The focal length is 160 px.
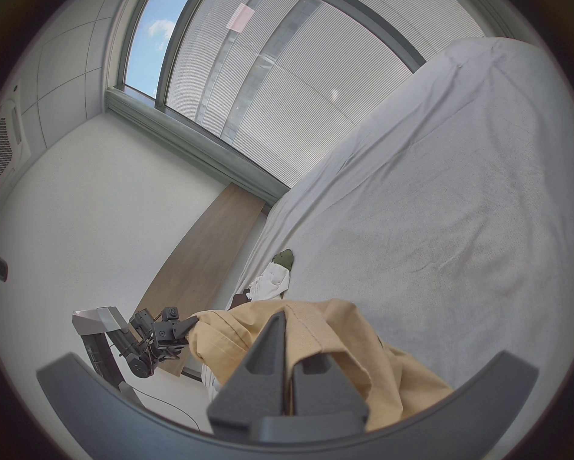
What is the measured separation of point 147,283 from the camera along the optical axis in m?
0.744

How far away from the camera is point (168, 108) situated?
42.62 inches

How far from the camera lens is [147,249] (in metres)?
0.830

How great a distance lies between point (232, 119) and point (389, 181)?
1.339 m

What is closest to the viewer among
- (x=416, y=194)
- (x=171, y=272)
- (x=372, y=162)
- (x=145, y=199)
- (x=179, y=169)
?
(x=416, y=194)

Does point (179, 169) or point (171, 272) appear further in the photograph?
point (179, 169)

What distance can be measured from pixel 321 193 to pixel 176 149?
1474 mm

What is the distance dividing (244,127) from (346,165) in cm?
102.0

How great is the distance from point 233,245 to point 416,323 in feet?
3.737

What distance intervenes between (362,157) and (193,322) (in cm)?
65.9

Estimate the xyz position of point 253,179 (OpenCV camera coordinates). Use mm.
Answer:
(-289, -439, 1305)

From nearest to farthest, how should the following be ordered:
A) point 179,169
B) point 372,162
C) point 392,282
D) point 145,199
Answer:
point 392,282, point 372,162, point 145,199, point 179,169

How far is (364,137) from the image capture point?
58.8cm

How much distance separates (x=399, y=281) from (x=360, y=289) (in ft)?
0.238

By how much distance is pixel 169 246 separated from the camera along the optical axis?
92.8cm

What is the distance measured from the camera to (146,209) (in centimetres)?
92.8

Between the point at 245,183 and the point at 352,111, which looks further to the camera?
the point at 245,183

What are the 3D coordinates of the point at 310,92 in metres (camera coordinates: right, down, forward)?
(0.162, -0.930, 0.851)

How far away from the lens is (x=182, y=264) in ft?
2.897

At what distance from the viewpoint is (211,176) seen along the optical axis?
1398mm

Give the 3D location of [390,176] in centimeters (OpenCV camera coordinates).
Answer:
(24.8, -12.8, 32.4)

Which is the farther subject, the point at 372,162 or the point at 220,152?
the point at 220,152

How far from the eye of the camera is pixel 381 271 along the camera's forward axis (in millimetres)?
229
